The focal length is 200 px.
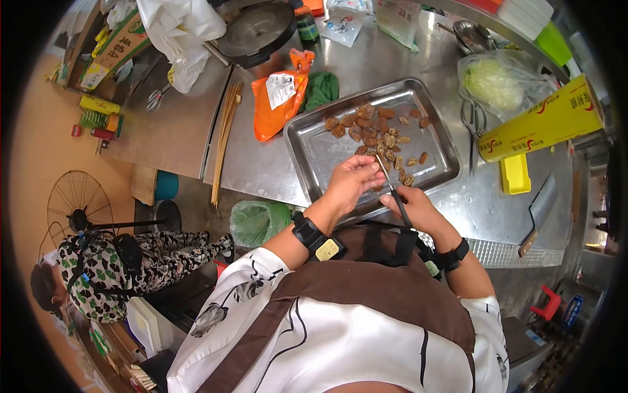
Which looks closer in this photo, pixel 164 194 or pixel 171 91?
pixel 171 91

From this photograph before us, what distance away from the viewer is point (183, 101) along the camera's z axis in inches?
25.11

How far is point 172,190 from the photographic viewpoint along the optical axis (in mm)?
1517

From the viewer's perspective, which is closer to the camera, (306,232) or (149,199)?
(306,232)

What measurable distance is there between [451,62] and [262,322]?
799 mm

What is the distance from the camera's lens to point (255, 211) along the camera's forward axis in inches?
50.76

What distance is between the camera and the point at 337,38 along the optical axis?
50.7cm

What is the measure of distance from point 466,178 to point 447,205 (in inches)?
3.73

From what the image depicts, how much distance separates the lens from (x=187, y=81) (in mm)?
578

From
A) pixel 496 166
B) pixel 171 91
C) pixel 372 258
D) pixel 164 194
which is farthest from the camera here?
pixel 164 194

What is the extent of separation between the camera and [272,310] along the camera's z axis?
171 mm

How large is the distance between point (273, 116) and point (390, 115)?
30.0 cm

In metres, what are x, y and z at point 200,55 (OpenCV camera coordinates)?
(-0.440, -0.511, 0.545)

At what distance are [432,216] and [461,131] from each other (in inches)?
12.81

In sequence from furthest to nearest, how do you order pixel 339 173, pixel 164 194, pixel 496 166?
pixel 164 194 → pixel 496 166 → pixel 339 173

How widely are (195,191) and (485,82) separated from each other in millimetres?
1906

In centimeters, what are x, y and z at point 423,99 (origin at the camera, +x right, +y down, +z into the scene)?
(27.9, -23.3, 43.0)

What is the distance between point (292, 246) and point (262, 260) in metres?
0.054

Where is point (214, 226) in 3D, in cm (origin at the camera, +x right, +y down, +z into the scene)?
(-82.3, 29.6, 146.6)

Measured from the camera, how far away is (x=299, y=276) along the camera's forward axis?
215mm

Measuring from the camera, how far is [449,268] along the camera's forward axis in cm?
28.2

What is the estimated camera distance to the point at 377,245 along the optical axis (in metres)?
0.317
